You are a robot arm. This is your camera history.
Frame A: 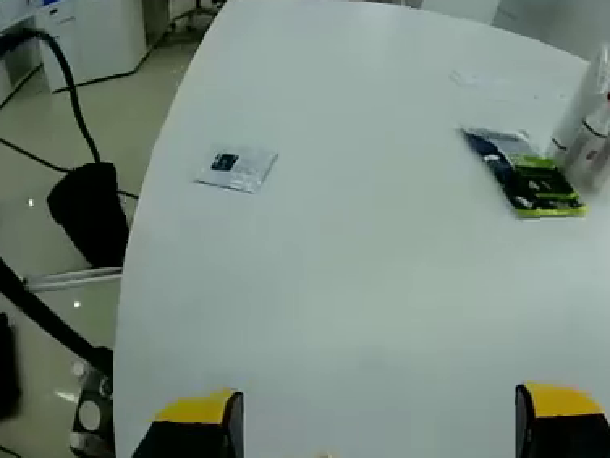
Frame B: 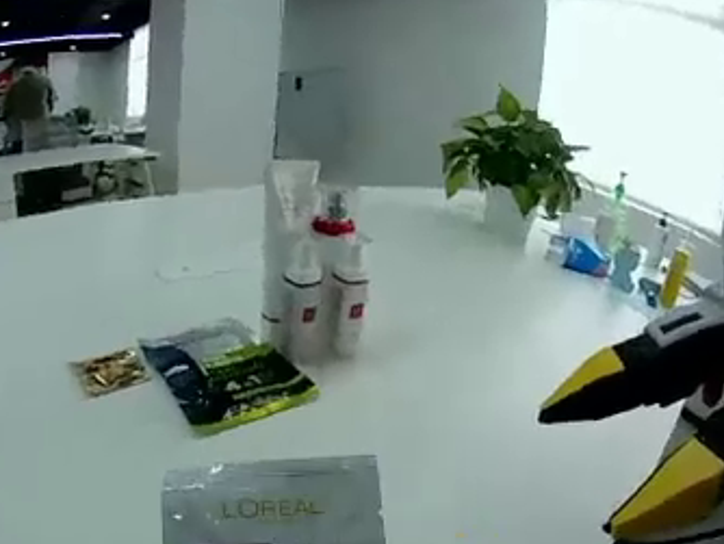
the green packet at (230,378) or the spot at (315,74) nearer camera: the green packet at (230,378)
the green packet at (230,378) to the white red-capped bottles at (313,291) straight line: 4.1 inches
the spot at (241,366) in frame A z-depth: 7.7 inches
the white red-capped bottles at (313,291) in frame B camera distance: 15.9 inches
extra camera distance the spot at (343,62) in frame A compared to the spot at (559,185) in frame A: 7.1 inches
